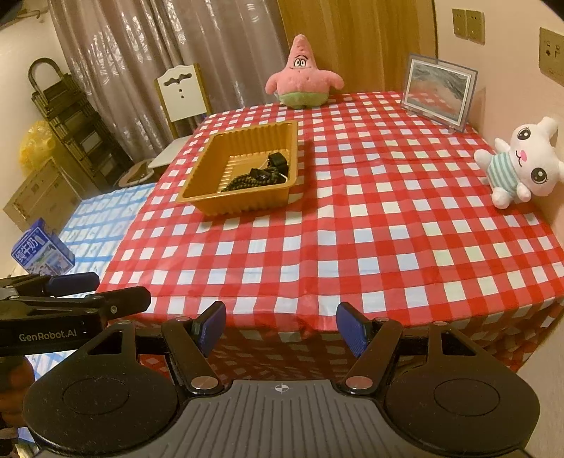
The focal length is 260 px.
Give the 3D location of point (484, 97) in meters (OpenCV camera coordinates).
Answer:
(0.502, -0.364, 0.428)

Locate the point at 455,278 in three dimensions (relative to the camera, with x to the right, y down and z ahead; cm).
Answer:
(22.8, 4.5, 29.0)

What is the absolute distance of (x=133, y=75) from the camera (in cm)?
143.5

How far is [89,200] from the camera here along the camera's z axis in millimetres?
1335

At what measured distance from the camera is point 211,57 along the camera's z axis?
1384 millimetres

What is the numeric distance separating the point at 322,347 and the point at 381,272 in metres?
0.126

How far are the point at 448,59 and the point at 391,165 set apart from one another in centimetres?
52.0

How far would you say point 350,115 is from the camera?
0.664 metres

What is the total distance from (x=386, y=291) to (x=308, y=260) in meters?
0.116

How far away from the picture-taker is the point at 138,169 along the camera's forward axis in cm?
193.6

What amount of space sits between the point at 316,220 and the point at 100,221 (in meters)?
1.217

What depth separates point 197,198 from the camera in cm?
42.6

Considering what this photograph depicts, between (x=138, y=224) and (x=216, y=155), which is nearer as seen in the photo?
(x=138, y=224)

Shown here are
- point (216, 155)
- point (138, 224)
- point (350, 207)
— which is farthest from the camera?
point (216, 155)

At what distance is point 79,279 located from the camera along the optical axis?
0.190 m

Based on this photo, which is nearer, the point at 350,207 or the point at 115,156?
the point at 350,207

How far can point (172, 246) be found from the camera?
449 mm

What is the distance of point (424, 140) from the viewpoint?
51.4cm

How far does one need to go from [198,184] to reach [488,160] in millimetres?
544

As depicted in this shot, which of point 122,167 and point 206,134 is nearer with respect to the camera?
point 206,134

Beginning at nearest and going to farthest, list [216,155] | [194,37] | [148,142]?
[216,155] < [194,37] < [148,142]

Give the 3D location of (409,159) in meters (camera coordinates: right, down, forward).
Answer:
(0.262, -0.174, 0.476)

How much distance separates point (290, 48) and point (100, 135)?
2036 millimetres
